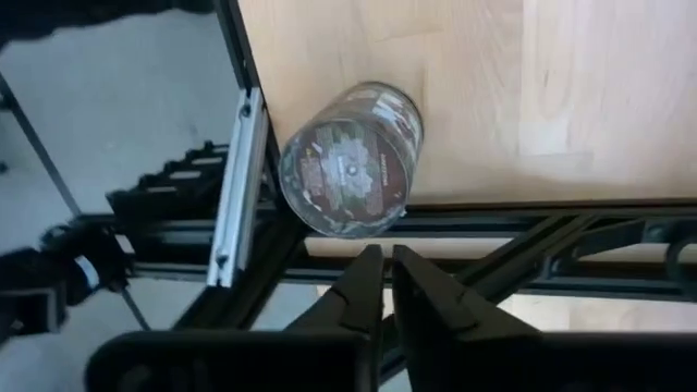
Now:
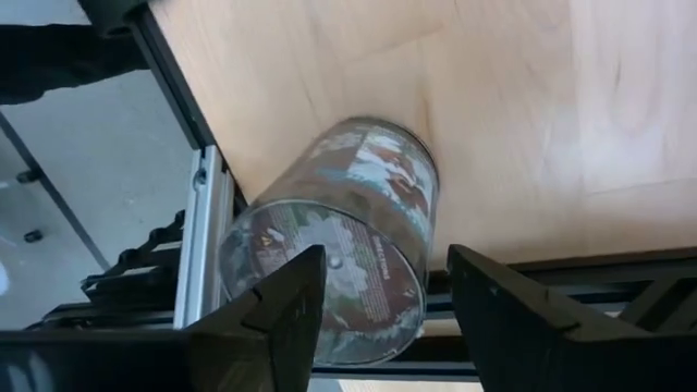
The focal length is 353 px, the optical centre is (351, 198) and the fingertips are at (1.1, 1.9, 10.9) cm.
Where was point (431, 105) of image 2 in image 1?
[426, 81]
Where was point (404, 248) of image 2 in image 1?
[402, 159]
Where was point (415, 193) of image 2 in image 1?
[409, 133]
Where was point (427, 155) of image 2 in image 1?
[418, 114]
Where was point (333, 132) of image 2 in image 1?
[357, 89]
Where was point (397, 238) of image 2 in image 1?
[400, 151]
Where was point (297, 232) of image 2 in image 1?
[332, 147]
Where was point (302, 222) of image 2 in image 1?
[336, 140]
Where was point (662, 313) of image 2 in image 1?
[546, 232]
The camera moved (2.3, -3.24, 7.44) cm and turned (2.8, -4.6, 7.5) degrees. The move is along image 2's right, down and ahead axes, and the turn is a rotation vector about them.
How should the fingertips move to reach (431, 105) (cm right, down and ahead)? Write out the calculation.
Same point in image 1: (426, 81)
Lens distortion: small
Without the rotation = (426, 81) rotated by (-2.8, 4.6, -7.5) degrees = (440, 87)
Disparity in y = 87 - 105 = -18 px
Pixels from centre = 87 - 198 = -111 px
Depth = (focal length · move down - pixels from centre · move ahead) / disparity = (353 · (-3.24) - (-111) · 7.44) / (-18) = (-1143.72 - (-825.84)) / (-18) = -317.88 / (-18) = 17.7 cm
Right of the camera = (x - centre x) · depth / focal length = (431 - 351) · 17.7 / 353 = 4.0 cm
Down from the camera = (y - centre y) · depth / focal length = (105 - 198) · 17.7 / 353 = -4.7 cm
Offset = (right, down, depth) - fingertips = (4.0, -4.7, 17.7) - (1.1, 1.9, 10.9) = (2.9, -6.6, 6.8) cm
If I closed now, would that point be between the fingertips? no
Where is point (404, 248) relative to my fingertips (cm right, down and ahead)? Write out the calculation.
Same point in image 1: (402, 159)
Lens distortion: small
Without the rotation = (402, 159) rotated by (-2.8, 4.6, -7.5) degrees = (426, 168)
Disparity in y = 168 - 248 = -80 px
Pixels from centre = 168 - 198 = -30 px
Depth = (focal length · move down - pixels from centre · move ahead) / disparity = (353 · (-3.24) - (-30) · 7.44) / (-80) = (-1143.72 - (-223.2)) / (-80) = -920.52 / (-80) = 11.5 cm
Right of the camera = (x - centre x) · depth / focal length = (404 - 351) · 11.5 / 353 = 1.7 cm
Down from the camera = (y - centre y) · depth / focal length = (248 - 198) · 11.5 / 353 = 1.6 cm
Offset = (right, down, depth) - fingertips = (1.7, 1.6, 11.5) - (1.1, 1.9, 10.9) = (0.6, -0.3, 0.6) cm
If I closed now, would that point be between the fingertips? maybe
